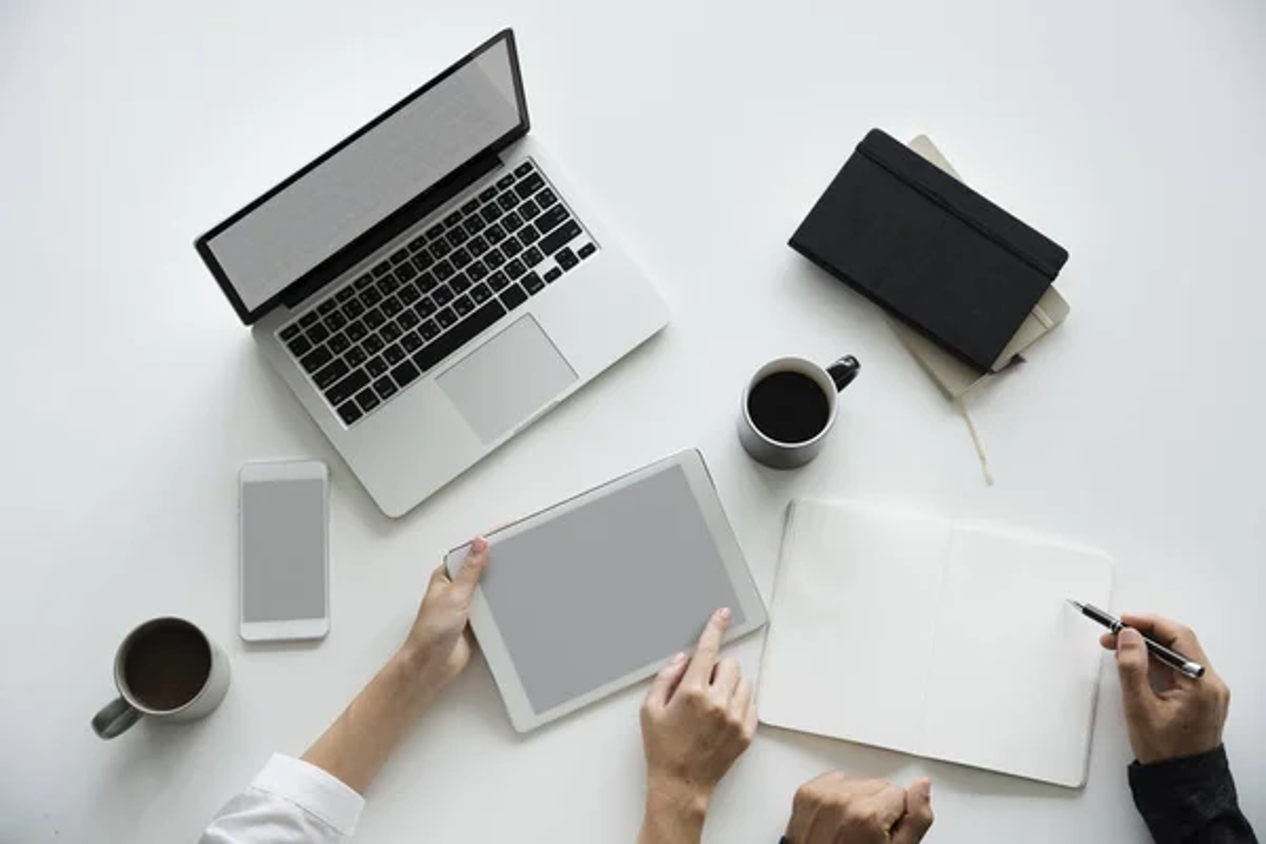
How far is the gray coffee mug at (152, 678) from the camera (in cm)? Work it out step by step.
Opposite edges: (93, 729), (224, 653)
Real size ~ 14.7 cm
Apparent size = sqrt((224 - 93)**2 + (729 - 653)**2) = 151 px
Focal length ~ 1140 px
Depth = focal length * real size / apparent size = 1140 * 14.7 / 151 = 111.0 cm
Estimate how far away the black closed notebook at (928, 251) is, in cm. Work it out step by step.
Opposite edges: (827, 186), (1027, 319)
Real size ~ 25.3 cm
Apparent size = sqrt((1027 - 827)**2 + (319 - 186)**2) = 240 px
Depth = focal length * real size / apparent size = 1140 * 25.3 / 240 = 120.2 cm
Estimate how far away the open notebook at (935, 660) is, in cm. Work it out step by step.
Opposite edges: (770, 604), (1102, 664)
Real size ~ 34.1 cm
Apparent size = sqrt((1102 - 770)**2 + (664 - 604)**2) = 337 px
Depth = focal length * real size / apparent size = 1140 * 34.1 / 337 = 115.4 cm
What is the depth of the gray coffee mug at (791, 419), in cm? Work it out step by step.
Opposite edges: (749, 380), (853, 380)
Real size ~ 10.3 cm
Apparent size = 853 - 749 = 104 px
Depth = focal length * real size / apparent size = 1140 * 10.3 / 104 = 112.9 cm
